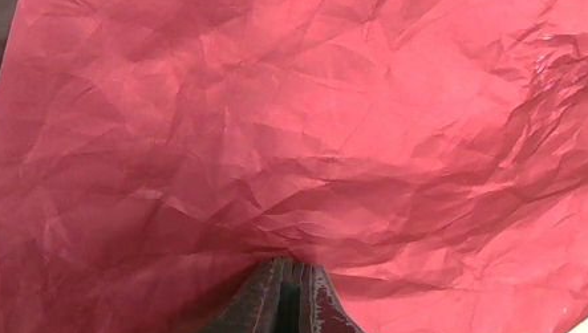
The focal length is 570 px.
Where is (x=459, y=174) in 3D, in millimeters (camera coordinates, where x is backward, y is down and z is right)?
(-156, 2, 46)

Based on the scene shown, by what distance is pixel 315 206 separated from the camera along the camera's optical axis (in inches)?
5.67

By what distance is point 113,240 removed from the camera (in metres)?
0.130

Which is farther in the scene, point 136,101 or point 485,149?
point 485,149

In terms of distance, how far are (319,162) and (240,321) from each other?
53 mm

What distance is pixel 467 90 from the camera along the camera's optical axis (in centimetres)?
15.0

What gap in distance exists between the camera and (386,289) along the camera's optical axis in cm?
16.4

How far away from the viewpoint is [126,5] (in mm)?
114

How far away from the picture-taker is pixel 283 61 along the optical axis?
0.436ft

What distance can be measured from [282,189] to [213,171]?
0.057ft

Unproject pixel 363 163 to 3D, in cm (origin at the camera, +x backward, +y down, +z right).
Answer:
(-14.4, -0.1, 1.8)

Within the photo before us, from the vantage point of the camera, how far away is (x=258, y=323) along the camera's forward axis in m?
0.098

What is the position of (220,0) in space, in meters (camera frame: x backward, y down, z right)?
(-0.122, -0.035, -0.015)

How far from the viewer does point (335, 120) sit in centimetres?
14.0

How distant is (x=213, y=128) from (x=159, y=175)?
1.6 centimetres

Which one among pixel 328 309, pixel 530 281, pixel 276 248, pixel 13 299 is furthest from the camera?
pixel 530 281

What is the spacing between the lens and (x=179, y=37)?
4.79 inches

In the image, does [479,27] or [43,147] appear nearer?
[43,147]

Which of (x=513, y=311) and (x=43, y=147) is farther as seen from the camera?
(x=513, y=311)

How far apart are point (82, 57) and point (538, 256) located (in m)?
0.147

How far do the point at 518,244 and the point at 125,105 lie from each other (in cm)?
12.6

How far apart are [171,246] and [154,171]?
20 mm

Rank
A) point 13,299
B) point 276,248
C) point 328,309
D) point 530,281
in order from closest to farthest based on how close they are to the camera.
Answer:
1. point 328,309
2. point 13,299
3. point 276,248
4. point 530,281
